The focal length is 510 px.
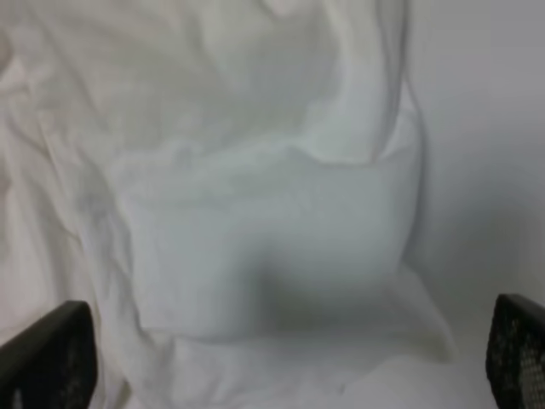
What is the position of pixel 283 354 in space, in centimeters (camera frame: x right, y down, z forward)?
(0.6, 7.3, 25.5)

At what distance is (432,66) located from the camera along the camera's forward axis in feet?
0.969

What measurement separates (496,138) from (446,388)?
15.0 centimetres

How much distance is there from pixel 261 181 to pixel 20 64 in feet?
0.369

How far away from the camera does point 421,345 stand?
26.8 centimetres

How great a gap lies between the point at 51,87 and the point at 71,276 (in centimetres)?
8.1

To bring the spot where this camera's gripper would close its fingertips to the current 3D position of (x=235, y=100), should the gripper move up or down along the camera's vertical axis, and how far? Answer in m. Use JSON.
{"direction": "up", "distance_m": 0.078}

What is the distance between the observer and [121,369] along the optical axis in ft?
0.771

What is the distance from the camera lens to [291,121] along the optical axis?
0.241 meters

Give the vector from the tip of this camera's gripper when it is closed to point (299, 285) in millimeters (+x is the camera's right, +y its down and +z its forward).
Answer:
(8, 5, 116)

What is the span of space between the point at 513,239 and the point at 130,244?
239mm

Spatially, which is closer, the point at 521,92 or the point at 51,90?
the point at 51,90

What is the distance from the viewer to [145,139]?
0.770 feet

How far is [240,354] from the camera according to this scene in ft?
0.829

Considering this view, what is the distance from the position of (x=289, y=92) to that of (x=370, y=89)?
0.037 m

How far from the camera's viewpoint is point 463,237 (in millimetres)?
322

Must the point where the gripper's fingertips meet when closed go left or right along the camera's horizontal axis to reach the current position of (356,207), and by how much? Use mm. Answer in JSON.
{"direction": "right", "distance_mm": 34}

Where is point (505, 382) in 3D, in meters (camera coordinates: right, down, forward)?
(0.051, 0.038, 0.112)

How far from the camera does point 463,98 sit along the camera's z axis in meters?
0.304

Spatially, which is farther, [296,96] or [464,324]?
[464,324]

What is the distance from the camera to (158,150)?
238 millimetres

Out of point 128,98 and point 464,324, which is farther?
point 464,324

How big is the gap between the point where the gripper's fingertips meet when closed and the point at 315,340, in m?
0.138

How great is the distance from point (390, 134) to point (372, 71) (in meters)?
0.037

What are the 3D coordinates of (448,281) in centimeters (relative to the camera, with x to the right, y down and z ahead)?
(11.2, 4.7, 32.5)
